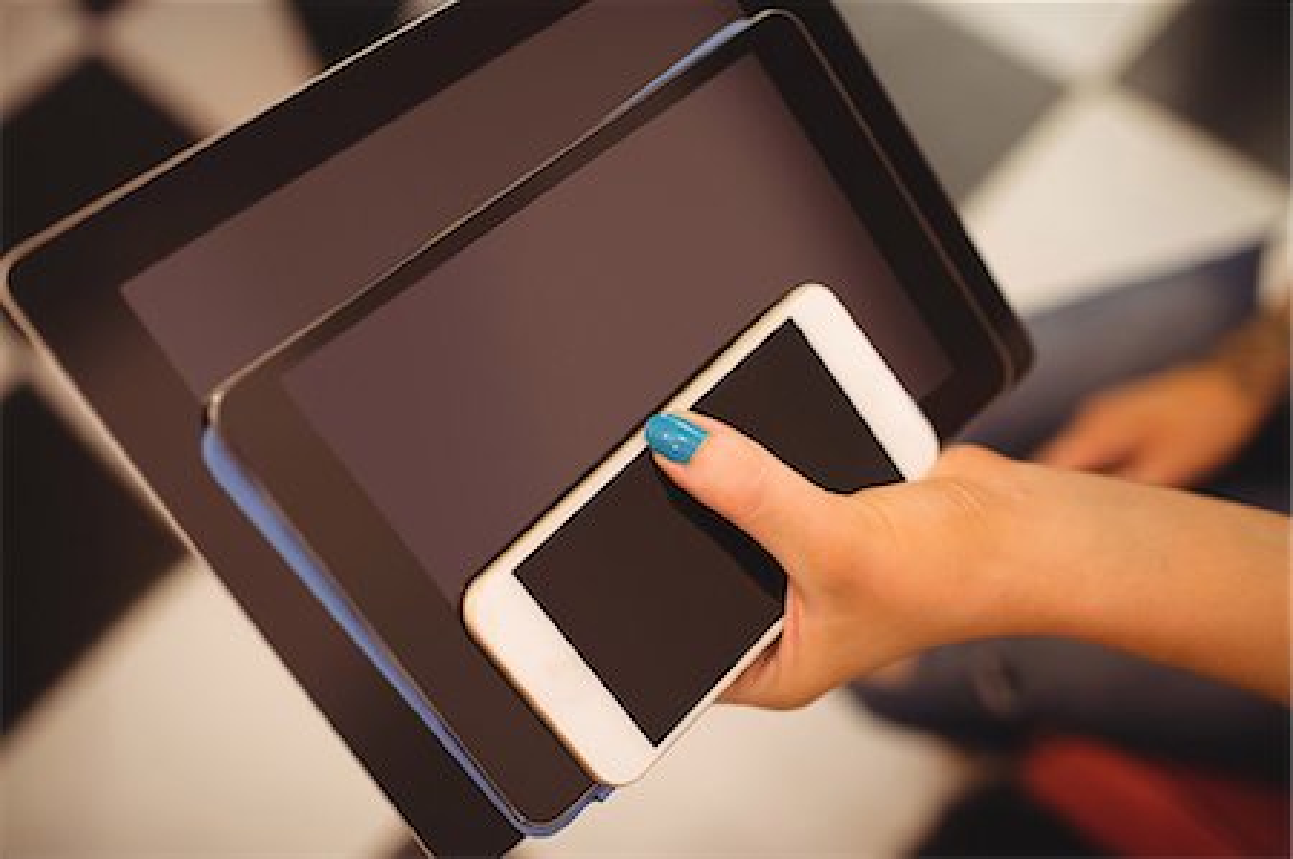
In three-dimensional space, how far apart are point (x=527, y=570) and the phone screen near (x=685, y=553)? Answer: about 47 millimeters
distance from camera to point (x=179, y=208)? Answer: about 405 millimeters
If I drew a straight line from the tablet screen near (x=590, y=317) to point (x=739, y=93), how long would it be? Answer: about 83 millimeters
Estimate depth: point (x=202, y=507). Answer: about 409 millimeters
